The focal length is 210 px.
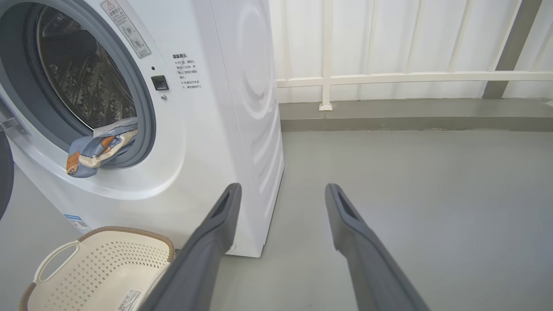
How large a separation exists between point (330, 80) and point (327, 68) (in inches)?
2.52

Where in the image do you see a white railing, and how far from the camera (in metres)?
(389,77), 1.021 metres

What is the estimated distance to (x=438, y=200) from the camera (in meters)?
0.64

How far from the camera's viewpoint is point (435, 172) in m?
0.74

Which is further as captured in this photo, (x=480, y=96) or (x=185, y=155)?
(x=480, y=96)

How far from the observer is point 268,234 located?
2.043 feet

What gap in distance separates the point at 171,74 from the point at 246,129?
17.0 cm

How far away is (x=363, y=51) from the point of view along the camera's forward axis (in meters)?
1.01

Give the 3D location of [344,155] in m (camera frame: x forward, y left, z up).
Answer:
(0.900, -0.289, 0.000)

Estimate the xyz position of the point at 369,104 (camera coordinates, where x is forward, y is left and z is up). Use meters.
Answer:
(1.160, -0.513, 0.281)

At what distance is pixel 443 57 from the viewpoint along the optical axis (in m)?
0.97

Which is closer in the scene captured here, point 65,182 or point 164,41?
point 164,41

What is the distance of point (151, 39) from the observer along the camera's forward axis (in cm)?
29.0

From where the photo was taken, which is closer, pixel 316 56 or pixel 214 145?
pixel 214 145

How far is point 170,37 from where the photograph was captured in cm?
26.9

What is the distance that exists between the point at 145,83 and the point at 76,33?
0.43 meters

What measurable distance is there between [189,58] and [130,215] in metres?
0.45

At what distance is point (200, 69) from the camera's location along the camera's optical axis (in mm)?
288
